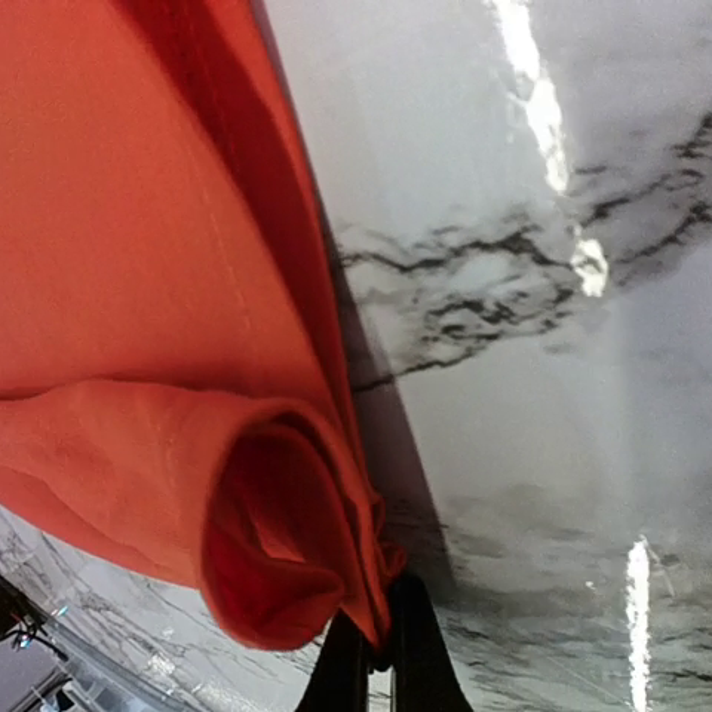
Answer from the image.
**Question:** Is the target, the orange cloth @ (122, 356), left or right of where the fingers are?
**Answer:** left

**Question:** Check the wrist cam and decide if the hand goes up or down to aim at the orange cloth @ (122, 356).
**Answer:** up

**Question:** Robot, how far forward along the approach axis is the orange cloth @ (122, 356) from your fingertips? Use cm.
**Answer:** ~3.1 cm

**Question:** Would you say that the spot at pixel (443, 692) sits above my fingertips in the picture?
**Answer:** no

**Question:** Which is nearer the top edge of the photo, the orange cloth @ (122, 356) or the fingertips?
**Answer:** the orange cloth @ (122, 356)

